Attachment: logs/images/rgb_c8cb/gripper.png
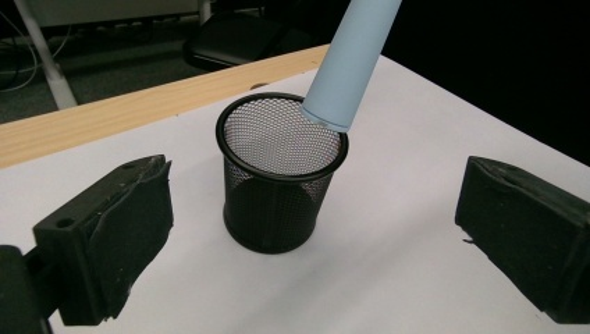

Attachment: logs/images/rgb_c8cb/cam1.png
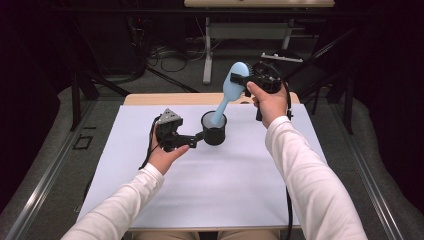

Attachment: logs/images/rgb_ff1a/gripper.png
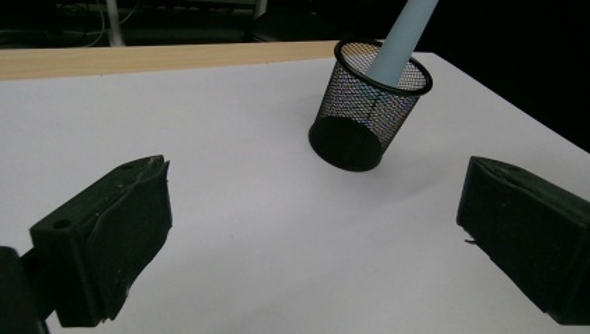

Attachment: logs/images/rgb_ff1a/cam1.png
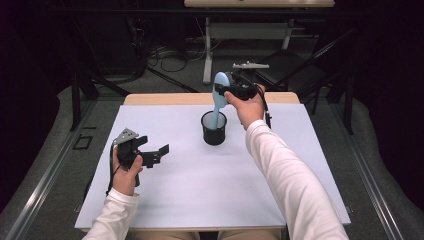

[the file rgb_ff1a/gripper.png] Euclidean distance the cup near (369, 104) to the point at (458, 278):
0.161 m
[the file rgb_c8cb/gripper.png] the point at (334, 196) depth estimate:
0.302 m
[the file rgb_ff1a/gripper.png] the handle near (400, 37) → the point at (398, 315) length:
0.216 m
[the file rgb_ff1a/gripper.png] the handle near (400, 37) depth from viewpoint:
0.249 m
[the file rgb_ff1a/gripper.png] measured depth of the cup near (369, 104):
0.250 m
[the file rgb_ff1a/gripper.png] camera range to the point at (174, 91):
0.327 m
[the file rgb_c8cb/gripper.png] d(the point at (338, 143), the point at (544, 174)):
0.332 m
